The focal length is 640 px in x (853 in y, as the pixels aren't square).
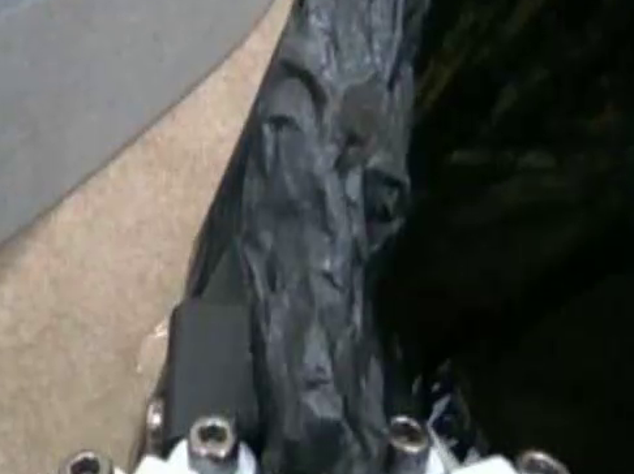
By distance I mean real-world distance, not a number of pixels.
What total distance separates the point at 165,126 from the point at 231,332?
598 millimetres

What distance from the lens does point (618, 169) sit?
8.77 inches

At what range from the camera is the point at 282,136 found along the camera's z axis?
0.117m

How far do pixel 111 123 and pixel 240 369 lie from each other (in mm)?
544

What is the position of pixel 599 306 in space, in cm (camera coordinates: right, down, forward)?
(9.8, 1.9, 24.2)

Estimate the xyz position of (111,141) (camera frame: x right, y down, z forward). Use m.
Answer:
(-0.204, -0.072, 0.615)

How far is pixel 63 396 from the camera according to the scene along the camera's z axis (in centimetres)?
48.8

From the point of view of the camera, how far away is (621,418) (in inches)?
9.66

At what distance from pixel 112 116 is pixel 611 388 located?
483 mm

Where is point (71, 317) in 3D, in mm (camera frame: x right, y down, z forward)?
(-214, 52, 529)

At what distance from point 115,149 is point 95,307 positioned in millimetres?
143

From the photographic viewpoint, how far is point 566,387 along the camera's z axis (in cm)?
25.3

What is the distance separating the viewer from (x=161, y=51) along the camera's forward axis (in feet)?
2.048

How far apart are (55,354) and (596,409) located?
41.1 centimetres

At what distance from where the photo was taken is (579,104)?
0.217 m

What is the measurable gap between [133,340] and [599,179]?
1.324 feet

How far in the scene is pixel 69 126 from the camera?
1.818 feet

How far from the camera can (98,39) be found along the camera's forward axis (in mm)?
541
